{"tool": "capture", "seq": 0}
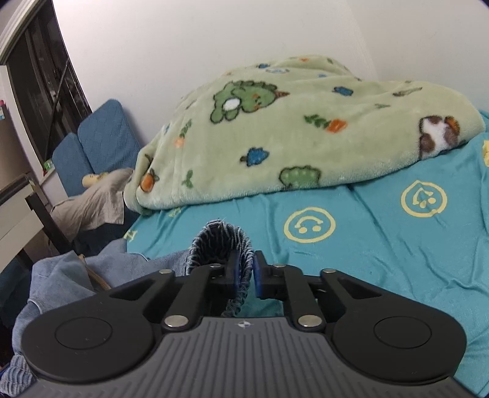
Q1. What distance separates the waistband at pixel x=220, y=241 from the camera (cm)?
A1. 14.3

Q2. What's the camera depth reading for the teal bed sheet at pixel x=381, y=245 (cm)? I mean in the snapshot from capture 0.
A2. 21.8

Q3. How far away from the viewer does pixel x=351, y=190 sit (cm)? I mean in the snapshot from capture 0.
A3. 33.2

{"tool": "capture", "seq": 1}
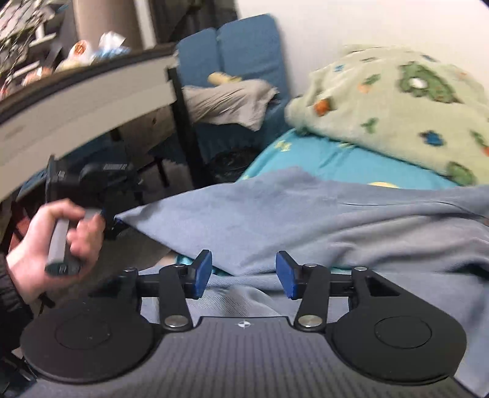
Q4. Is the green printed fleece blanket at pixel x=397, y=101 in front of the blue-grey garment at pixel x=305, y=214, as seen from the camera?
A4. No.

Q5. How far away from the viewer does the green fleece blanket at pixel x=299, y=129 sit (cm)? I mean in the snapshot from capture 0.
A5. 40.3

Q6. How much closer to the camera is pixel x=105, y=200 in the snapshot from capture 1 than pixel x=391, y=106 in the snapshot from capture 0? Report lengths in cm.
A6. 6.1

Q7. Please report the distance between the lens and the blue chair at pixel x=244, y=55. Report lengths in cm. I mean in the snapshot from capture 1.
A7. 99.1

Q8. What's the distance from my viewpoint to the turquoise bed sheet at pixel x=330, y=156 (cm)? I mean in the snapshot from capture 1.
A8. 46.3

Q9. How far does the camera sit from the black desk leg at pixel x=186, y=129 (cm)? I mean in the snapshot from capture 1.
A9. 69.3

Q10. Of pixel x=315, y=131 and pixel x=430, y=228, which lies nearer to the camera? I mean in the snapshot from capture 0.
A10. pixel x=430, y=228

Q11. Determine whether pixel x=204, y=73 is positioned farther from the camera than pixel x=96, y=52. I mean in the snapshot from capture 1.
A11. Yes.

